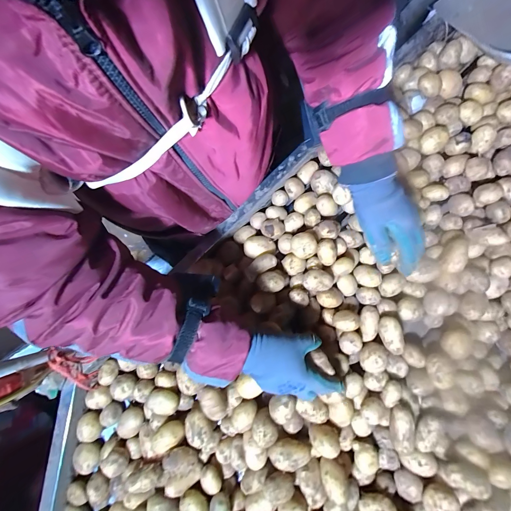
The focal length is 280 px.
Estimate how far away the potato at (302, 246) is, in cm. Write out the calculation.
Endpoints: (306, 230), (306, 259)
True size ≈ 5.2 cm
Size in pixels = 259 - 230 = 29 px
Depth = focal length × true size / size in pixels = 280 × 5.2 / 29 = 50.2 cm
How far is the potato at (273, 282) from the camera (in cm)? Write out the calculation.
Endpoints: (257, 282), (288, 282)
True size ≈ 5.5 cm
Size in pixels = 288 - 257 = 31 px
Depth = focal length × true size / size in pixels = 280 × 5.5 / 31 = 49.7 cm
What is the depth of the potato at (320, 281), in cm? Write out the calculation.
Endpoints: (302, 281), (334, 281)
True size ≈ 5.6 cm
Size in pixels = 334 - 302 = 32 px
Depth = focal length × true size / size in pixels = 280 × 5.6 / 32 = 49.0 cm
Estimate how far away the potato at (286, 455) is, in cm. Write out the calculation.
Endpoints: (267, 455), (311, 455)
True size ≈ 6.9 cm
Size in pixels = 311 - 267 = 44 px
Depth = focal length × true size / size in pixels = 280 × 6.9 / 44 = 43.9 cm
